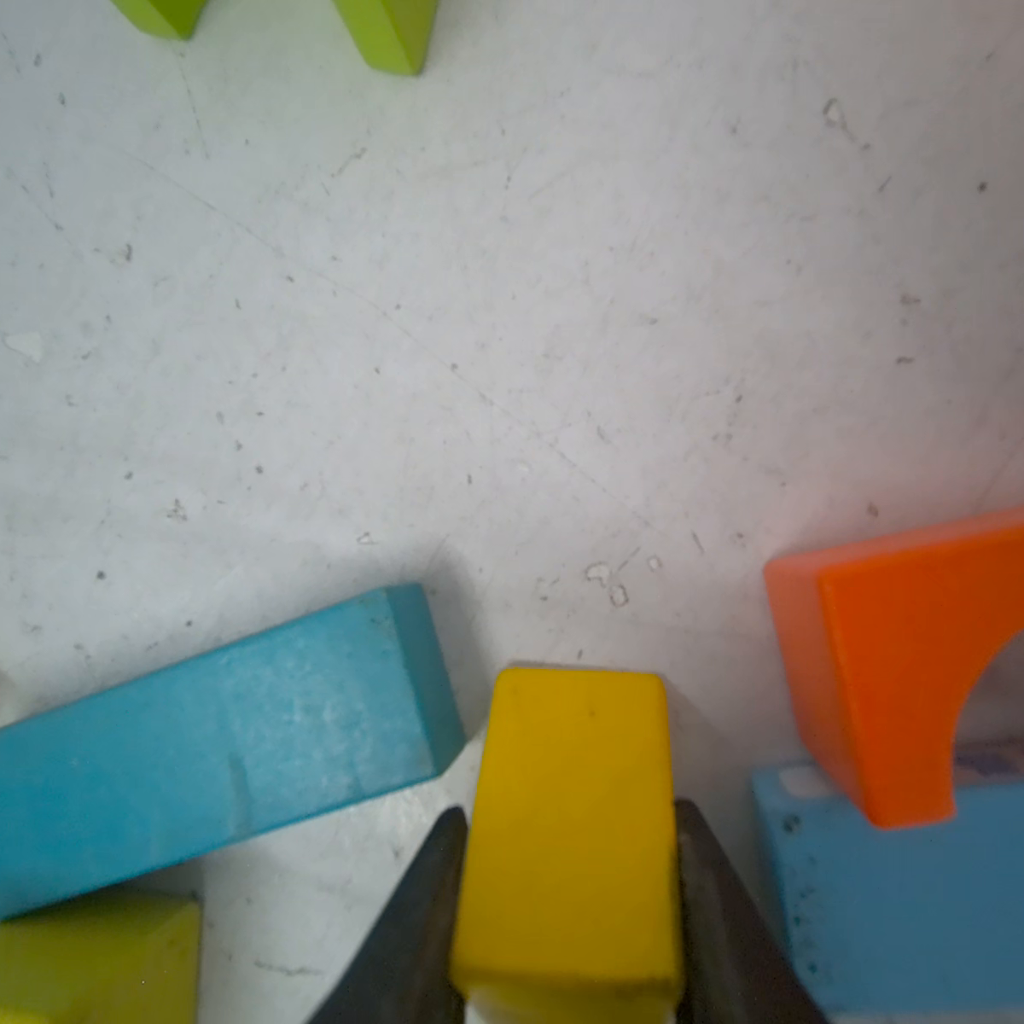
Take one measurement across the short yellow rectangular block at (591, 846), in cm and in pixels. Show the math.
Actual size ≈ 2.9 cm
Opposite edges: (468, 846), (675, 846)
Apparent size = 675 − 468 = 207 px
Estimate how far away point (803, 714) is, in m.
0.09
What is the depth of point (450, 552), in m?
0.10
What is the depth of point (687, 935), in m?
0.07
